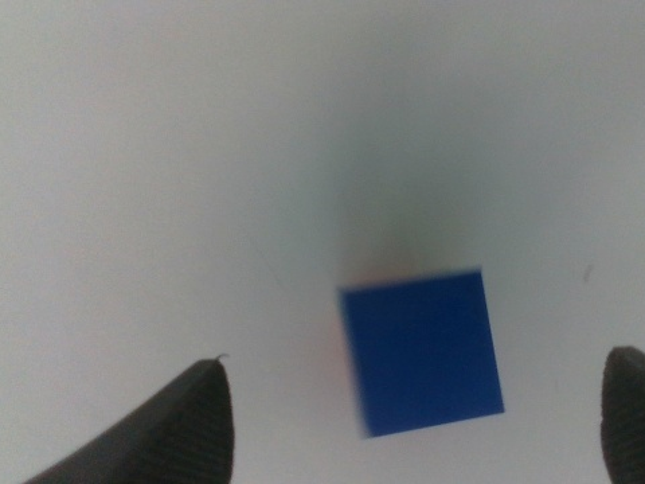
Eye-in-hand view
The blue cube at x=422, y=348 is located 100 millimeters from the end effector's fingertips.
